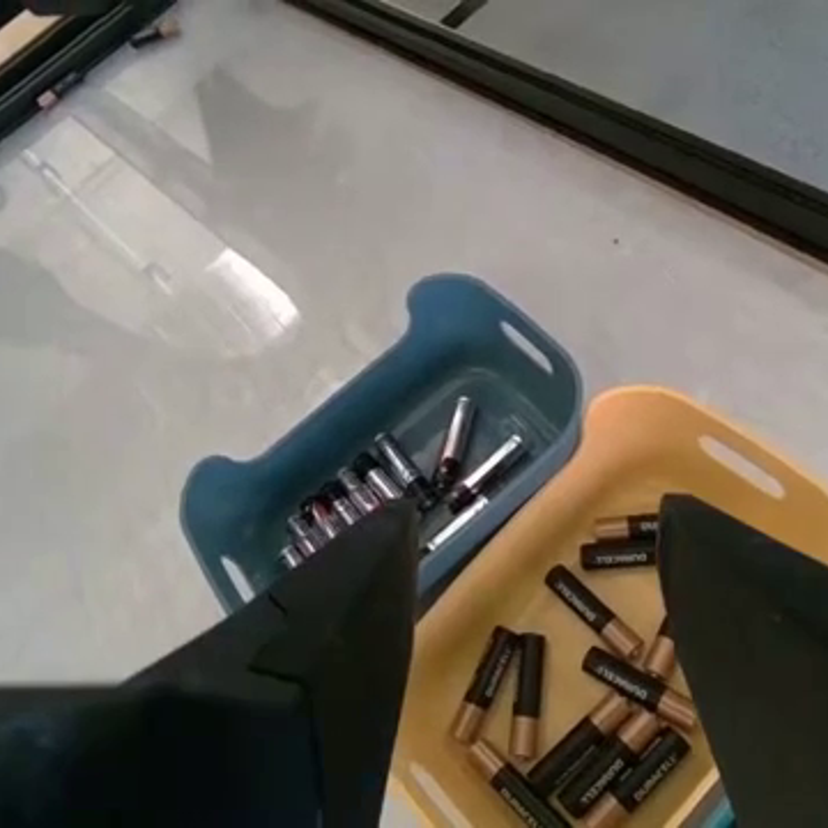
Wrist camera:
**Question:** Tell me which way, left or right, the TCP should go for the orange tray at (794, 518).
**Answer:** Right, no doubt.

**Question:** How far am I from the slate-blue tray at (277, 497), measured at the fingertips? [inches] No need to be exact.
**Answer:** 10 inches, roughly.

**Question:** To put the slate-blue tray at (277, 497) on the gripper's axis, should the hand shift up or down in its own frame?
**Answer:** You'd move down.

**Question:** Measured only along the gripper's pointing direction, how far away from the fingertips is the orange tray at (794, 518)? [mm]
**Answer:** Estimated 123 millimeters.

